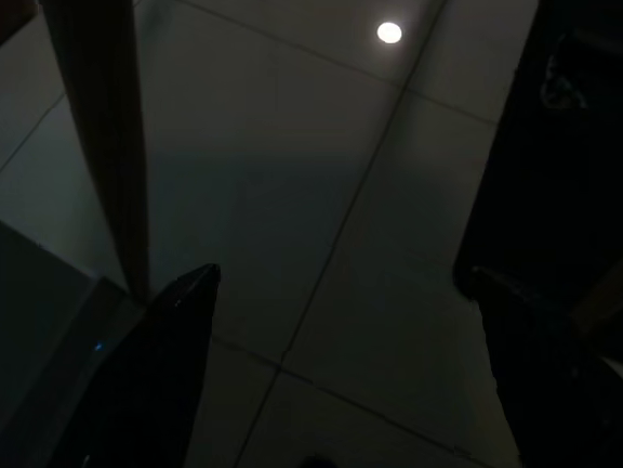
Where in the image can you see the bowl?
No bowl visible

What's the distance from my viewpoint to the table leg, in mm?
306 mm

